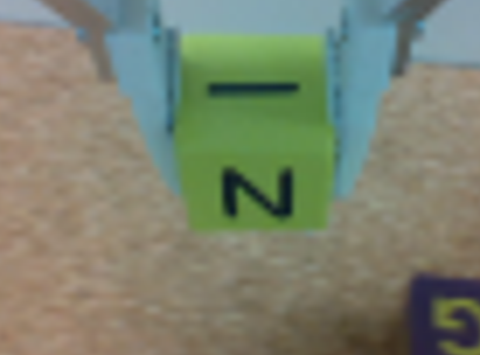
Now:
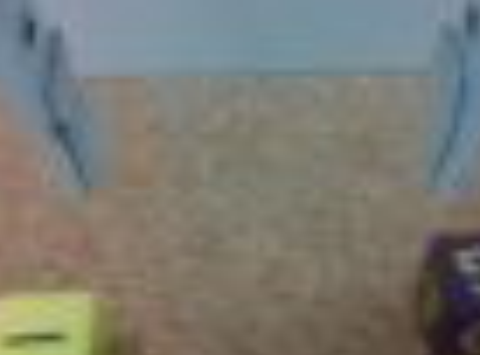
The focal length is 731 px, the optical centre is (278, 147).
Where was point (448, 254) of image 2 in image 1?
[427, 301]
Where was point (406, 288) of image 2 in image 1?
[390, 322]
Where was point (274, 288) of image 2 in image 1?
[247, 301]
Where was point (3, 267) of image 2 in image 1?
out of view
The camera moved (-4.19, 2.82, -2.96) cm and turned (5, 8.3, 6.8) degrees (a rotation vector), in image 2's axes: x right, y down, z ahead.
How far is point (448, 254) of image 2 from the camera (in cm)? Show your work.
Match in image 1: (427, 301)
Lens distortion: small
With the camera's turn undone = (427, 301) rotated by (-5, -8.3, -6.8) degrees = (342, 352)
Disparity in x = 342 − 448 = -106 px
Pixels from centre = 342 − 278 = 64 px
Depth = (focal length × move right − pixels from centre × move ahead) / disparity = (731 × (-4.19) − 64 × (-2.96)) / (-106) = (-3062.89 − (-189.44)) / (-106) = -2873.45 / (-106) = 27.1 cm
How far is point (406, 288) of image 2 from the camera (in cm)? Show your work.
Match in image 1: (390, 322)
Lens distortion: small
With the camera's turn undone = (390, 322) rotated by (-5, -8.3, -6.8) degrees = (309, 380)
Disparity in x = 309 − 406 = -97 px
Pixels from centre = 309 − 278 = 31 px
Depth = (focal length × move right − pixels from centre × move ahead) / disparity = (731 × (-4.19) − 31 × (-2.96)) / (-97) = (-3062.89 − (-91.76)) / (-97) = -2971.13 / (-97) = 30.6 cm
